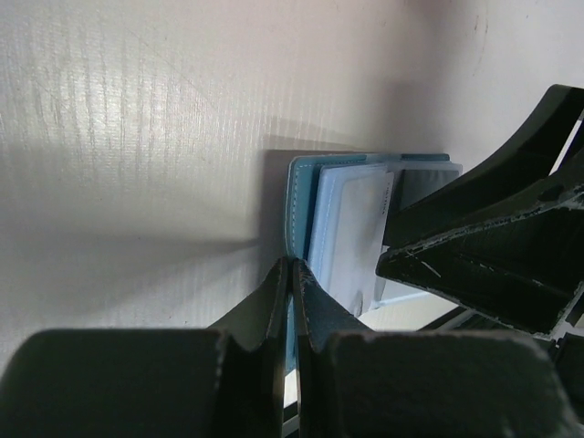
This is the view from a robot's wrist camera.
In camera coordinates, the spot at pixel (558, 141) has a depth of 17 cm.
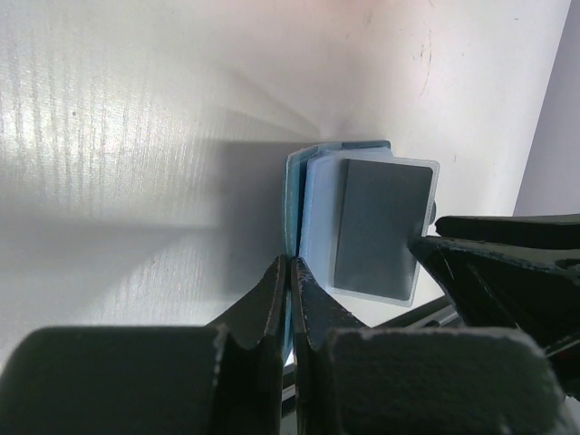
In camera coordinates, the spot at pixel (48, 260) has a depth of 12 cm.
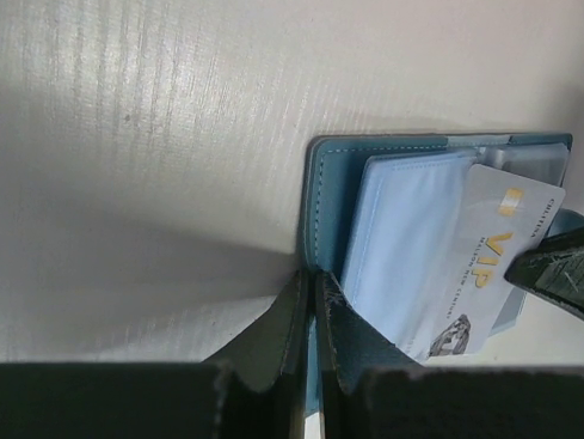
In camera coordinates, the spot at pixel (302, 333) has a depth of 10 cm.
